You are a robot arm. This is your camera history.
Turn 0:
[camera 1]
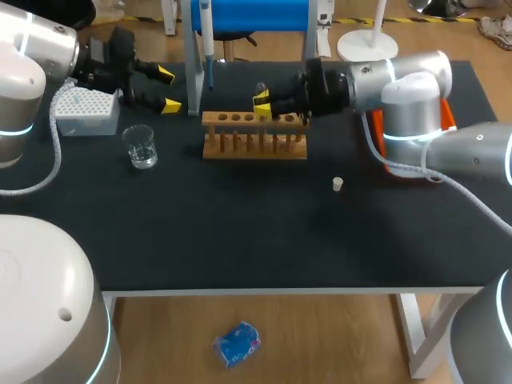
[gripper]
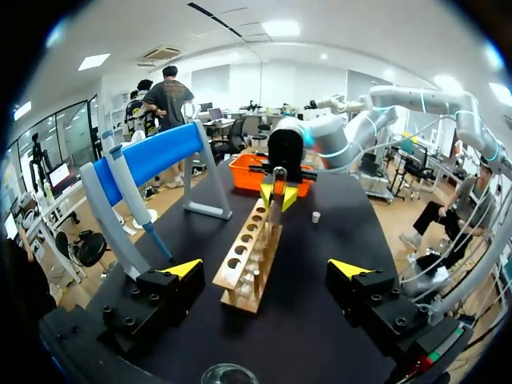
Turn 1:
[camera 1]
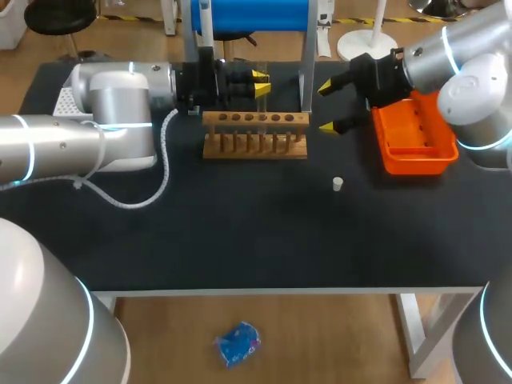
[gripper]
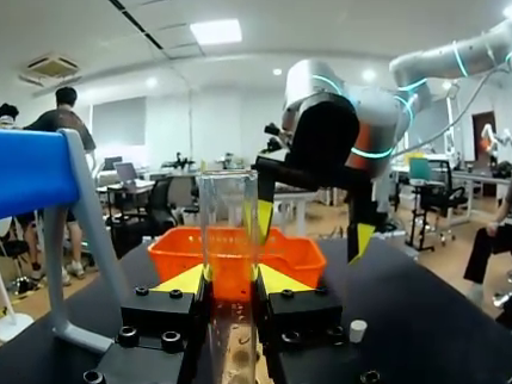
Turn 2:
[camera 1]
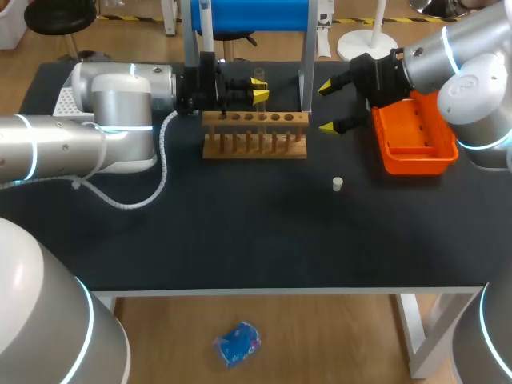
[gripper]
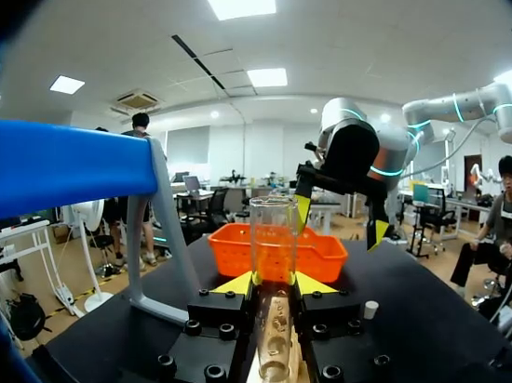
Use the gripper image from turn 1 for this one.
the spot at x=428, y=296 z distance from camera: 34.0 centimetres.
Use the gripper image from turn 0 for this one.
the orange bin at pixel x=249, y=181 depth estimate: 59.9 centimetres.
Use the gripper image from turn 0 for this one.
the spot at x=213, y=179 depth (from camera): 41.8 centimetres.
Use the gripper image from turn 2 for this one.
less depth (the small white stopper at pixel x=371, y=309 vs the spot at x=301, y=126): The small white stopper at pixel x=371, y=309.
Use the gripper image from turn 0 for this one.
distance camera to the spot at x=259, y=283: 29.5 centimetres.
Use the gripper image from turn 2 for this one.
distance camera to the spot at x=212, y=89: 330.0 centimetres.
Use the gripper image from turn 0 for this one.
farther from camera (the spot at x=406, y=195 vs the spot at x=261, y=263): The spot at x=406, y=195.
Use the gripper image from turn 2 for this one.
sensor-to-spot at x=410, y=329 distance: 17.2 centimetres.
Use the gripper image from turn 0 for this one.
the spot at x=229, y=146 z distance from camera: 237.4 centimetres.
